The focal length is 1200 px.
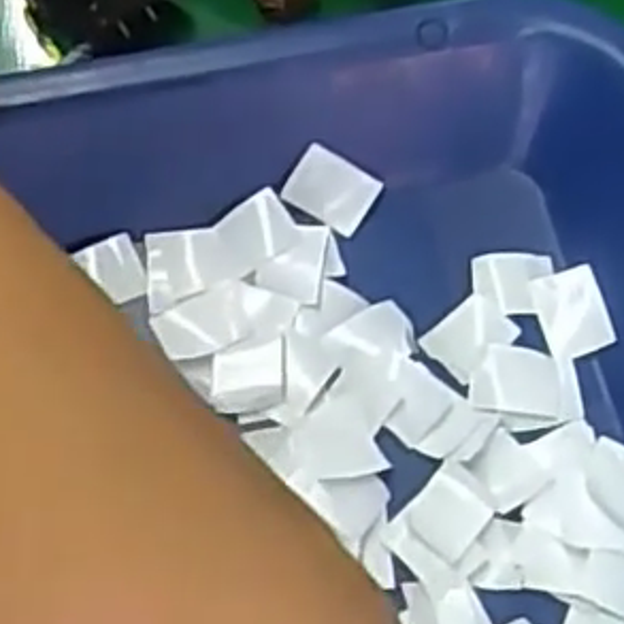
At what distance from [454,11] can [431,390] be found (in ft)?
0.281

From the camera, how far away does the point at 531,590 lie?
24.8 cm

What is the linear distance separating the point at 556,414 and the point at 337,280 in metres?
0.058

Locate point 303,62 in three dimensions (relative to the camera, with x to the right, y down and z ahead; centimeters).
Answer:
(-0.2, -5.6, 26.5)

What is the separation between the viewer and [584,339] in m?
0.268

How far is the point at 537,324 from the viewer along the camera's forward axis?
10.60 inches

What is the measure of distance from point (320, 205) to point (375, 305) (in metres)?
0.027

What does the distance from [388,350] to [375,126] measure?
5.3 centimetres

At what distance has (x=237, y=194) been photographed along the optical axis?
278 millimetres

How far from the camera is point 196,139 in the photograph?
27.0 centimetres

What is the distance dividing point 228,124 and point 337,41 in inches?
1.21

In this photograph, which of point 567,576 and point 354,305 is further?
point 354,305

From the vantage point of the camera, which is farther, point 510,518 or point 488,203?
point 488,203

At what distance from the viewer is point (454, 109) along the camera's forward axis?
10.92 inches

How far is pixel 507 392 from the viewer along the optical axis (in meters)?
0.265

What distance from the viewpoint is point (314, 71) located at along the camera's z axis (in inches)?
10.49

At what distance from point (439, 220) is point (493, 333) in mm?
32

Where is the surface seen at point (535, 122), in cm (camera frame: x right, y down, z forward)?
(5.3, -4.5, 27.7)

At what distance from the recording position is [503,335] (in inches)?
10.56

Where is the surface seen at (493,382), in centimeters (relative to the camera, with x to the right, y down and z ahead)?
(4.0, 1.6, 26.5)
